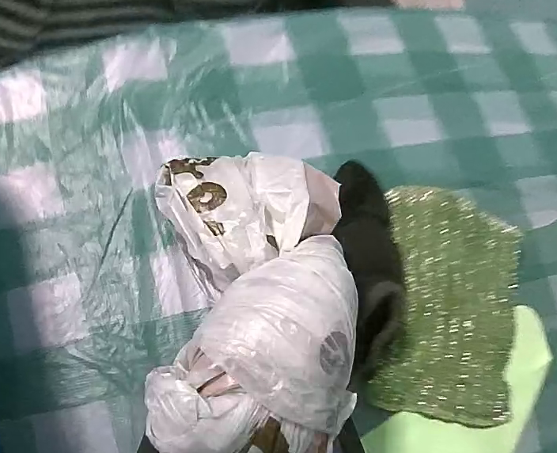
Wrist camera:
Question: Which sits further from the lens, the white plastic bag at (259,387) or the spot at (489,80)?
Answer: The spot at (489,80).

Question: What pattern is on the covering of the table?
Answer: Checked (gingham)

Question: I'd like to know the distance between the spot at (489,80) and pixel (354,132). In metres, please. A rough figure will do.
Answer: 0.11m.

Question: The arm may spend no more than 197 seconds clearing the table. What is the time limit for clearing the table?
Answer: 197 seconds

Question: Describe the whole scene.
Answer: A table with a shiny green and white covering fills most of the view. White plastic with brown markings is bunched up in the lower middle, next to a black object. To the right, a textured green pad lies partly over a flat, bright light-green item.

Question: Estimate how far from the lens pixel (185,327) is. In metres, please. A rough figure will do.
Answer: 0.21m.

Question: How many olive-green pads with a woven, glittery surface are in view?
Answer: One

